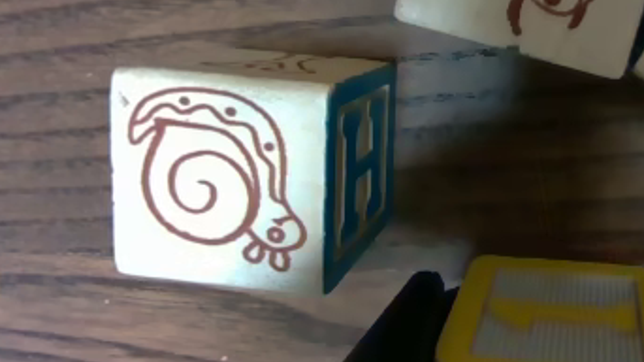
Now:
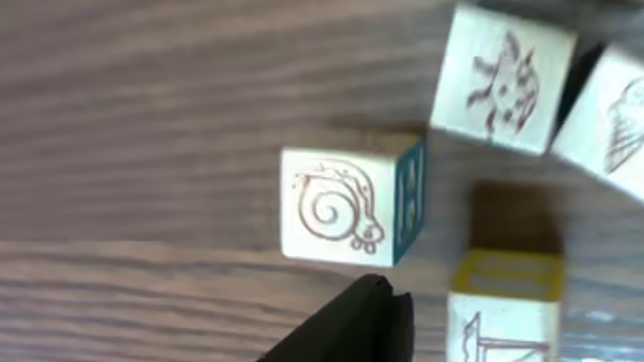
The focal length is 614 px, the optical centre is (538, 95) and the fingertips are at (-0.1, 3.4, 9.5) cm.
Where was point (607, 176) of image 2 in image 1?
out of view
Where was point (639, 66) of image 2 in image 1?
out of view
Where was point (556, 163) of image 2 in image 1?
out of view
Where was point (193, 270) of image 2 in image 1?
[12, 287]
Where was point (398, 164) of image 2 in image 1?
[334, 102]
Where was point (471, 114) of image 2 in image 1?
out of view
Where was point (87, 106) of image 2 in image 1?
out of view
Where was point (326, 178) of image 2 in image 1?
[195, 125]
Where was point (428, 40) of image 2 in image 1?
out of view
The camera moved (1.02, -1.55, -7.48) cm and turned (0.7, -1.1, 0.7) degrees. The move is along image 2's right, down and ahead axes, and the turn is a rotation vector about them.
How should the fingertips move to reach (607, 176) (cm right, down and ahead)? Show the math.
In image 1: out of view, so can't triangulate
Depth ≈ 15.0 cm
Right of the camera = (x − centre x) × depth ÷ focal length = (607 − 538) × 15.0 ÷ 614 = 1.7 cm
Down from the camera = (y − centre y) × depth ÷ focal length = (176 − 95) × 15.0 ÷ 614 = 2.0 cm
From the fingertips = (right, down, depth) − fingertips = (1.7, 2.0, 15.0) − (-0.1, 3.4, 9.5) = (1.8, -1.4, 5.5) cm
Between the fingers? no
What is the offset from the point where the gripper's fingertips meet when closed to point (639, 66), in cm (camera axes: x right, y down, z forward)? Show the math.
In image 1: out of view, so can't triangulate
Depth ≈ 14.5 cm
Right of the camera = (x − centre x) × depth ÷ focal length = (639 − 538) × 14.5 ÷ 614 = 2.4 cm
Down from the camera = (y − centre y) × depth ÷ focal length = (66 − 95) × 14.5 ÷ 614 = -0.7 cm
From the fingertips = (right, down, depth) − fingertips = (2.4, -0.7, 14.5) − (-0.1, 3.4, 9.5) = (2.5, -4.1, 5.0) cm
Between the fingers? no
